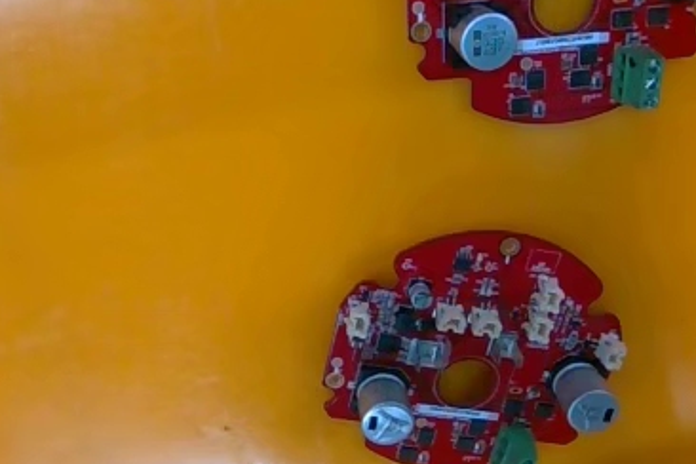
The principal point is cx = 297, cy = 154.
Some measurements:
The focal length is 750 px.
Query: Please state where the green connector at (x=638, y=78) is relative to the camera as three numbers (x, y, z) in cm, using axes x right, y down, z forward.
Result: (9.7, -2.1, 21.1)
